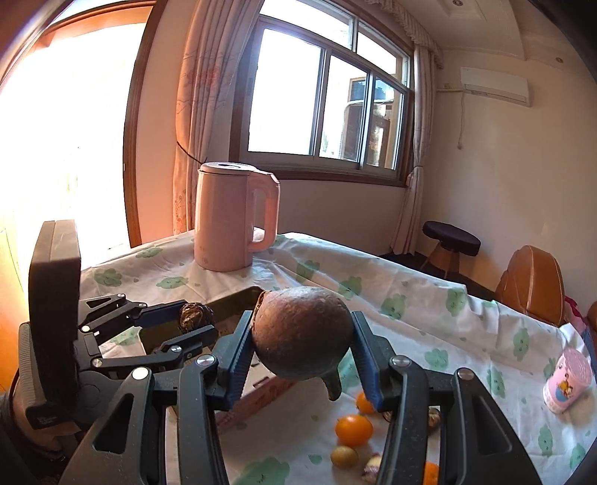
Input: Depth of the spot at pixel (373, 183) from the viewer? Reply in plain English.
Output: 71.4 inches or so.
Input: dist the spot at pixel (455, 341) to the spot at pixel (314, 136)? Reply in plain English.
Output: Roughly 56.7 inches in a straight line.
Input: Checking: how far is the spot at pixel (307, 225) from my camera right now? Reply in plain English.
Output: The spot at pixel (307, 225) sits about 61.9 inches away.
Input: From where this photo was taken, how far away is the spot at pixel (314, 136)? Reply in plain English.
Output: It's roughly 54.2 inches from the lens.
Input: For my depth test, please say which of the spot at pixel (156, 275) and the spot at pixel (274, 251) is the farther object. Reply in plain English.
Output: the spot at pixel (274, 251)
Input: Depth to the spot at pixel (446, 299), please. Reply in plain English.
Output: The camera is 14.1 inches from the spot at pixel (446, 299).
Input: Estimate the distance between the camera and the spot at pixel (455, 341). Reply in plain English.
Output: 12.4 inches.
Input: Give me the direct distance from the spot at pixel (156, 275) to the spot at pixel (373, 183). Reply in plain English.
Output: Approximately 71.2 inches.
